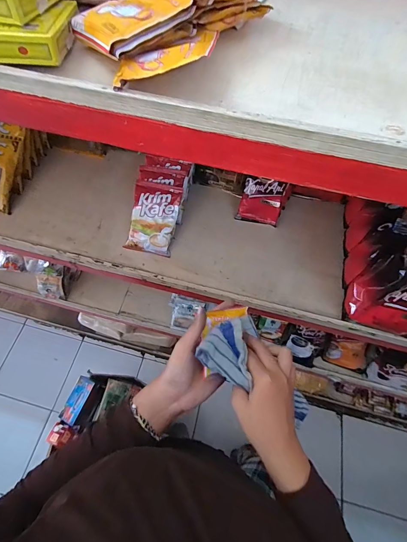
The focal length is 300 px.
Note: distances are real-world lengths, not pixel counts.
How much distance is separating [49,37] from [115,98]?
0.079 meters

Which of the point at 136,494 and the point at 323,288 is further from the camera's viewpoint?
the point at 323,288

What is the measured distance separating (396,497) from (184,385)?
1441mm

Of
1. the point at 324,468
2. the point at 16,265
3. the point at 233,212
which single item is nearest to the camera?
the point at 233,212

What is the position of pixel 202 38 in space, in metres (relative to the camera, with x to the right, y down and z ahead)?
(-0.001, -0.234, 0.284)

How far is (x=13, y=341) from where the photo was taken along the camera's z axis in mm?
1451

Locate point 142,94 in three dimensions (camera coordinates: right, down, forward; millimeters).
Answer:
(-56, -161, 259)

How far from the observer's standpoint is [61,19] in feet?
0.895

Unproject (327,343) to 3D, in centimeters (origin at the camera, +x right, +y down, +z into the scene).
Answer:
(37.0, 21.1, 93.1)

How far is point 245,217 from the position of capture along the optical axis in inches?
27.09

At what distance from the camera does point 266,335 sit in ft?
3.105

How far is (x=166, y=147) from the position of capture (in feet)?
0.985

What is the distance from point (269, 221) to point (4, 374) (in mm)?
1414

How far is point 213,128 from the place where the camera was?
271 millimetres

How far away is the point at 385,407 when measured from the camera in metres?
1.292

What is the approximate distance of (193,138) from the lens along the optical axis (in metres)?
0.286

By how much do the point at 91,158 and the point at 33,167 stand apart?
14.2 cm

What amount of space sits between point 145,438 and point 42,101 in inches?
15.34

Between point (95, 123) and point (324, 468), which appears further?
point (324, 468)

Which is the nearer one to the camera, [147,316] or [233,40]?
[233,40]

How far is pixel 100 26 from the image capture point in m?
0.252

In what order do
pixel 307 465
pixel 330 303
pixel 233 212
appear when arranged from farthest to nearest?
pixel 233 212
pixel 330 303
pixel 307 465

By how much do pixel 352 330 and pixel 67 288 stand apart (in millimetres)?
836
